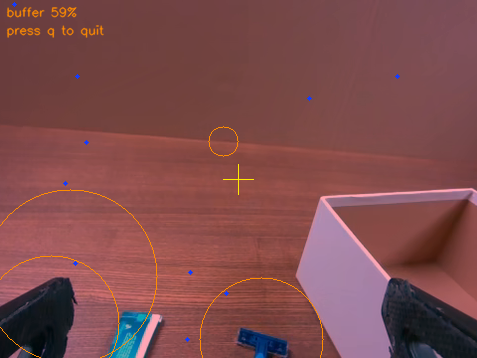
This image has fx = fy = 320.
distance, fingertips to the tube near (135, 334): 191 mm
